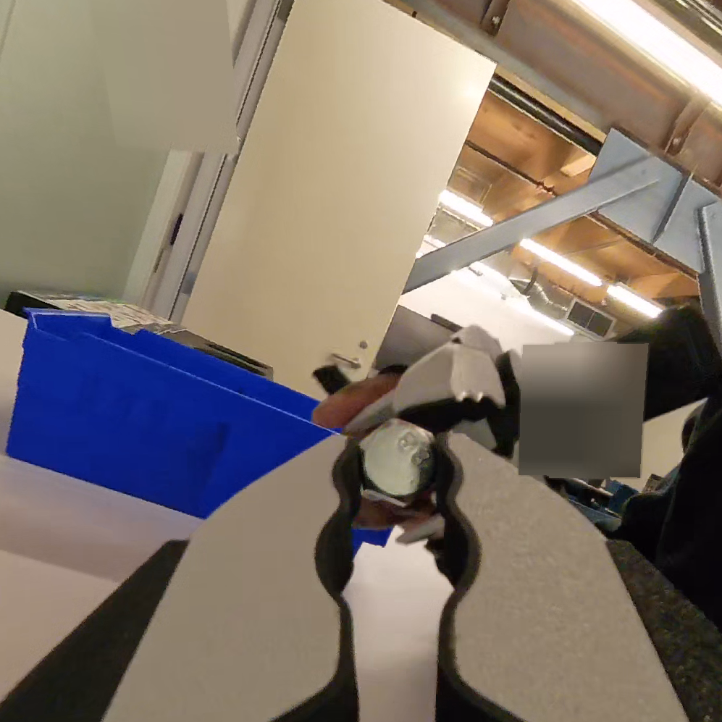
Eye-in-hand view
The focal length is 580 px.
Is the blue bin at pixel column 126, row 422 less than 1.1 ft out from the lens?
Answer:
No.
Can you tell how far the spot at pixel column 251, row 188 is from the camera?
Answer:
As far as I can tell, the spot at pixel column 251, row 188 is 9.8 ft from the camera.
Report the depth value at the spot at pixel column 202, row 528.
Answer:
Seen from the camera, the spot at pixel column 202, row 528 lies at a depth of 0.3 ft.
Find the difference in distance from the camera, the spot at pixel column 429, row 616 versus the spot at pixel column 248, row 565.
Answer:
The depth of the spot at pixel column 429, row 616 exceeds that of the spot at pixel column 248, row 565 by 1.1 ft.
How far from the spot at pixel column 368, row 138 is the blue bin at pixel column 126, row 422?
Answer:
A straight line from the blue bin at pixel column 126, row 422 to the spot at pixel column 368, row 138 would be 9.2 ft long.
Identify whichever of the spot at pixel column 618, row 198 and the spot at pixel column 368, row 138 lies farther from the camera.
Answer:
In terms of distance to the camera, between the spot at pixel column 618, row 198 and the spot at pixel column 368, row 138 the larger belongs to the spot at pixel column 618, row 198.
